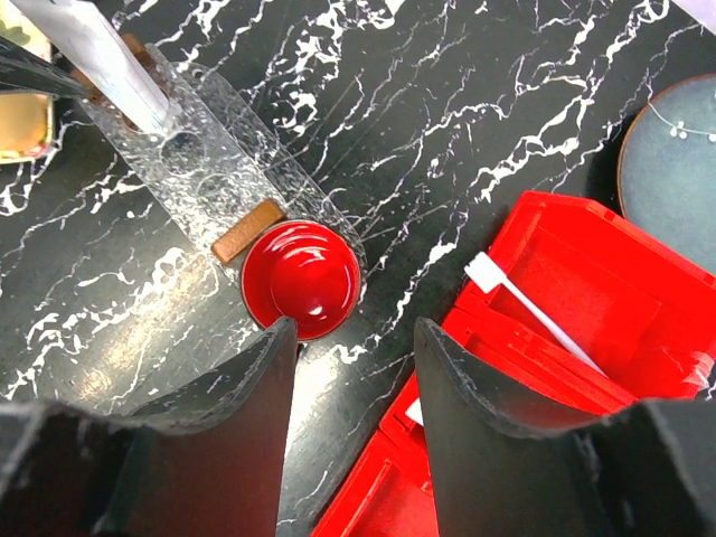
Question: how far forward along the gripper's axis is the grey-blue plate near 667,159 relative to the finger tips
a. 47 mm
b. 149 mm
c. 84 mm
d. 263 mm
Answer: d. 263 mm

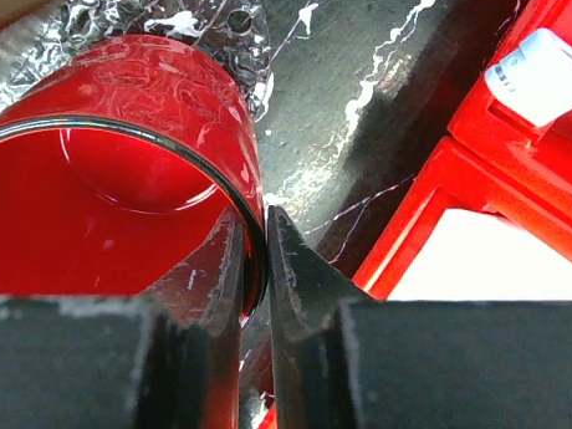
Question: how far forward along the gripper's axis is the red cup near 107,174 relative to the finger tips
a. 36 mm
b. 26 mm
Answer: a. 36 mm

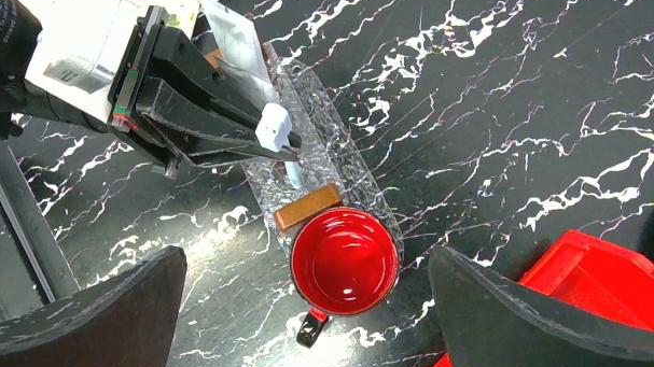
Question: how far forward along the gripper's axis is the red mug near 344,253 relative to the finger tips
a. 126 mm
b. 78 mm
Answer: a. 126 mm

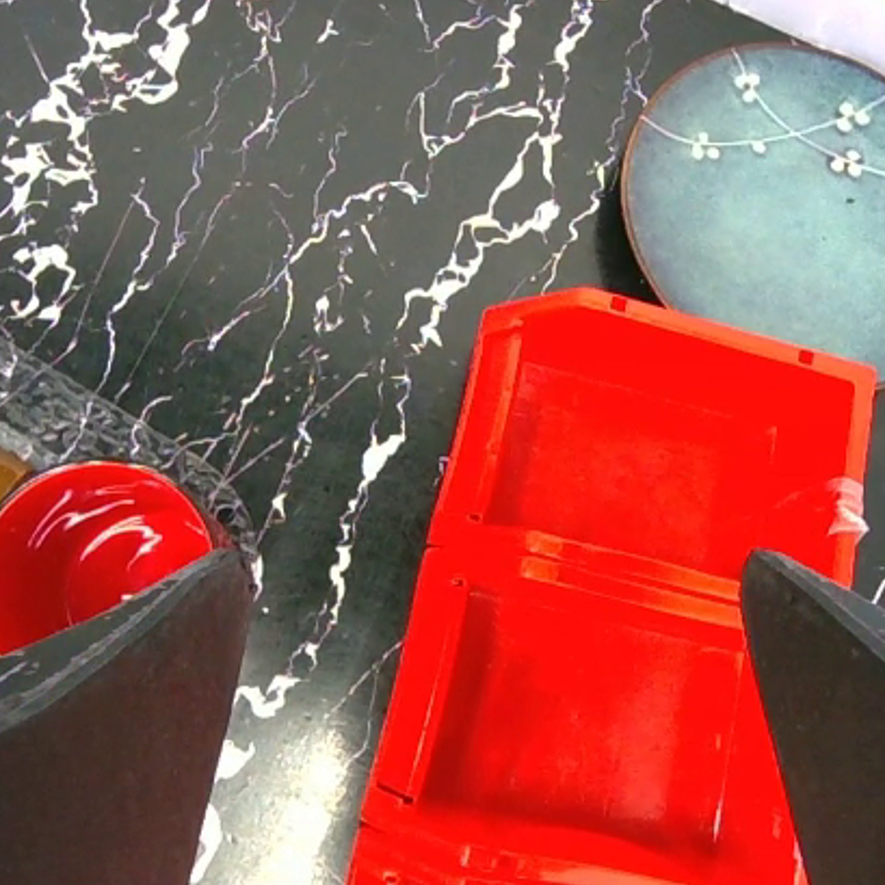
Question: how far forward along the gripper's axis is the teal plate near 806,213 relative to the finger tips
a. 341 mm
b. 236 mm
Answer: a. 341 mm

